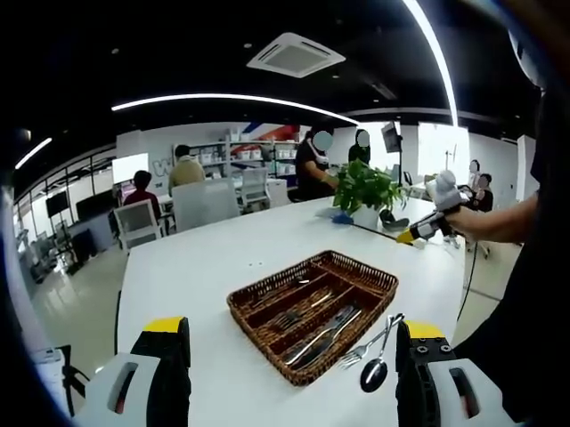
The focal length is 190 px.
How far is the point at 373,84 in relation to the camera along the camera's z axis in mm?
2616

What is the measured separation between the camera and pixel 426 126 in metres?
3.668

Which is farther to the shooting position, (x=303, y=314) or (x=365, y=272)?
(x=365, y=272)

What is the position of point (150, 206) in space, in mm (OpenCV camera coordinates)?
(-1403, -225, 1406)

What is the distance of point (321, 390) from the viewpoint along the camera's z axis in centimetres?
22.4

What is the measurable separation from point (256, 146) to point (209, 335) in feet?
16.531

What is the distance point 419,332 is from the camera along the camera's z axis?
7.1cm

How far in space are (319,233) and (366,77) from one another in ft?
11.194

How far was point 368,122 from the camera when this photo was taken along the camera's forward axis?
487.9cm

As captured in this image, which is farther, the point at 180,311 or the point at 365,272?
the point at 365,272

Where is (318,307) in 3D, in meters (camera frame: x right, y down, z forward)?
(0.053, 0.180, 0.410)

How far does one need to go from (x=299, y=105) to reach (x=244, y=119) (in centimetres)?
160.7

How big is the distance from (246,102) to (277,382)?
5059 millimetres

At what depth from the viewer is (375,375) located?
0.227m

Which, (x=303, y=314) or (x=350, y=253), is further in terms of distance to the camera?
(x=350, y=253)

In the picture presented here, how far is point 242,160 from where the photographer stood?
4474mm

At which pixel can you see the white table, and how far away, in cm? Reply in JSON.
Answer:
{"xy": [205, 267], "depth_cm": 58.8}

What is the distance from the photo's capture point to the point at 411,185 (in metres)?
2.958
